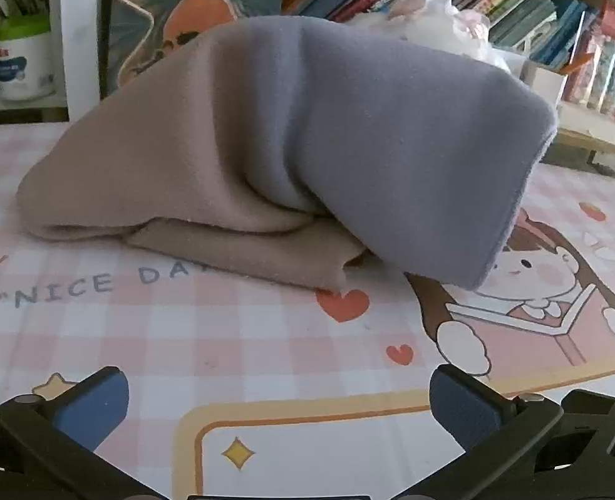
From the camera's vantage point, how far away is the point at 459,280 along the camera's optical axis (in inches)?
10.59

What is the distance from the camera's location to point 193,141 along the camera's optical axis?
260 mm

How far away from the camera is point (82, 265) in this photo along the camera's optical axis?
277 millimetres

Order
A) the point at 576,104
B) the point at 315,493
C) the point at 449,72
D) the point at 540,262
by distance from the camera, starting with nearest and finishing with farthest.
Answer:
the point at 315,493
the point at 449,72
the point at 540,262
the point at 576,104

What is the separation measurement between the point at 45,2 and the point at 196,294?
1.702 ft

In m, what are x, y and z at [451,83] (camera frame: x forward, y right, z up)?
(0.245, 0.082, 0.094)

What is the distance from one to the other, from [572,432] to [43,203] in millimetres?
311

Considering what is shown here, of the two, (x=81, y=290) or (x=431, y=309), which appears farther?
(x=431, y=309)

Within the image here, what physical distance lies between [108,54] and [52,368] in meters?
0.336

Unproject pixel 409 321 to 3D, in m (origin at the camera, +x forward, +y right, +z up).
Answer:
(0.284, 0.064, -0.044)

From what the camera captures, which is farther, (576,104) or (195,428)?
(576,104)

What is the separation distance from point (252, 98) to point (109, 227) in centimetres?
12.3

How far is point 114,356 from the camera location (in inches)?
8.96

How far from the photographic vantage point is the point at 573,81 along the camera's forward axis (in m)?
0.548

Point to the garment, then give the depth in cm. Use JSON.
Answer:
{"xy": [279, 151], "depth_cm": 27.8}

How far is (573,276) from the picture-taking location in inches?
13.86

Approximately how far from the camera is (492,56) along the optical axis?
1.309 ft

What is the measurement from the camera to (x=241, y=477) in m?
0.188
